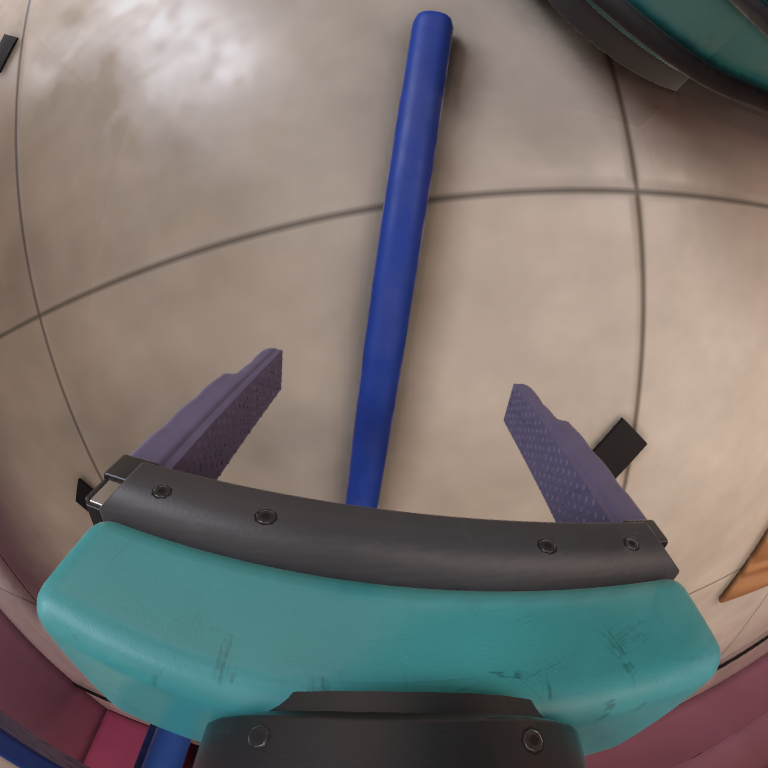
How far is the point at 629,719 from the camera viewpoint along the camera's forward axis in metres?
0.039

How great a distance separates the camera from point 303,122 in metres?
0.234

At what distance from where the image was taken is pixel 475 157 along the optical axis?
240mm

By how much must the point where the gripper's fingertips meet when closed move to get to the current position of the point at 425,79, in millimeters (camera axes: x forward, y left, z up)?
(-11, -21, 206)

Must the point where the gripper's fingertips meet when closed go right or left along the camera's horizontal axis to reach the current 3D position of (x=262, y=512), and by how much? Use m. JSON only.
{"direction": "left", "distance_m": 0.031}

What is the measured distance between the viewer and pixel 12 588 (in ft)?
1.820

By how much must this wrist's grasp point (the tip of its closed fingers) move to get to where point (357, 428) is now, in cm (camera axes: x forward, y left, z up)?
(8.8, 2.8, -3.4)

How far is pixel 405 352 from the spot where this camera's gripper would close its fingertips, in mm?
94

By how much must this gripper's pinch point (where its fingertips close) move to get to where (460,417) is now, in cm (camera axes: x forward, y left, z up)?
(10.8, -5.8, -2.7)

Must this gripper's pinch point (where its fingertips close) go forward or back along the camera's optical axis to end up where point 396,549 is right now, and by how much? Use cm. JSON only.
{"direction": "back", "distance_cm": 14.1}

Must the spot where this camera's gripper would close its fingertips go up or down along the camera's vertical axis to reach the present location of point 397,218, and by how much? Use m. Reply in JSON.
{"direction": "up", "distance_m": 0.111}

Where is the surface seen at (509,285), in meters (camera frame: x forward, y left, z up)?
(0.275, -0.097, 0.076)

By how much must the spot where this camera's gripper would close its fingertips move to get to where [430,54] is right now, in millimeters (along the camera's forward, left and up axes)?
(-19, -25, 226)

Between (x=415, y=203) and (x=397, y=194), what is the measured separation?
13 mm

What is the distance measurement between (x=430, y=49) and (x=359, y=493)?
13.82 inches

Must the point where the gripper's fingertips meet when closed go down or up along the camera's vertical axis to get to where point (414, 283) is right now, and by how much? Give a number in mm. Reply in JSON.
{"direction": "up", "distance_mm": 72}

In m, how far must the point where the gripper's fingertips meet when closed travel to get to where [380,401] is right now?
0.076

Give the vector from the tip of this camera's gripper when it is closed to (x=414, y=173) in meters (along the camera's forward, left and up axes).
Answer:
(0.015, -0.013, 0.140)

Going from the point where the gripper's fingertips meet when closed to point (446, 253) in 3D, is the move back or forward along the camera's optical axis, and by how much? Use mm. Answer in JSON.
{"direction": "forward", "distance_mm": 60}

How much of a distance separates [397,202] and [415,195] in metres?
0.013
